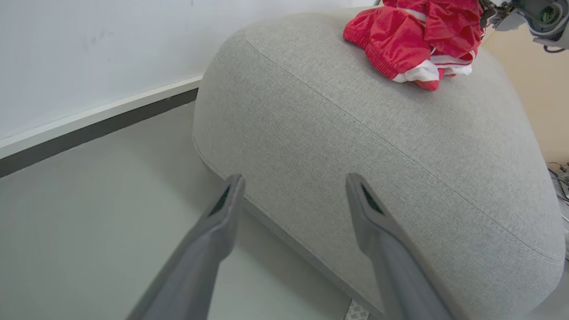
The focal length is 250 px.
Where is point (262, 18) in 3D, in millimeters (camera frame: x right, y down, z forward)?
(-63, -403, 709)

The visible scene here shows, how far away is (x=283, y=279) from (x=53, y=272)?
1.178 feet

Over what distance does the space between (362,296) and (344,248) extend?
103mm

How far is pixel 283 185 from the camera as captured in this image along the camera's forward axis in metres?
0.356

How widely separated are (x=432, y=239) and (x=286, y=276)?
0.927 feet

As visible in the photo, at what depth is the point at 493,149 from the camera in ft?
1.008

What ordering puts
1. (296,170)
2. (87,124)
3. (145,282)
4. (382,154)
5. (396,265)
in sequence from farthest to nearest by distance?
(87,124), (145,282), (296,170), (382,154), (396,265)

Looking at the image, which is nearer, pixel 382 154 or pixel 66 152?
pixel 382 154

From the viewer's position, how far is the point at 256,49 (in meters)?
0.329

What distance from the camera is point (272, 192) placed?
0.376 m

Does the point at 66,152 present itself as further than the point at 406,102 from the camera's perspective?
Yes

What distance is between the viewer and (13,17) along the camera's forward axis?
1.007 feet

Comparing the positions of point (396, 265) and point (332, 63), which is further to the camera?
point (332, 63)

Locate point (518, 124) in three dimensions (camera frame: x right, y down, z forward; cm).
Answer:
(37.0, -5.7, 37.7)

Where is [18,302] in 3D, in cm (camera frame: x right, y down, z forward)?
(-35.8, 19.2, 31.7)

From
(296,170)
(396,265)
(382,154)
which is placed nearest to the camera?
(396,265)

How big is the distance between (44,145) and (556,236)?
0.780m

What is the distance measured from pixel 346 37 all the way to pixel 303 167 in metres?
0.200

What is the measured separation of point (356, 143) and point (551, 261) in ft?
0.847

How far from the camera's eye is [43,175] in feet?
1.434

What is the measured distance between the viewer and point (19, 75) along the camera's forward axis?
352 mm

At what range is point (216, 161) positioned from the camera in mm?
420

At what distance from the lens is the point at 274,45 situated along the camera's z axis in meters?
0.330
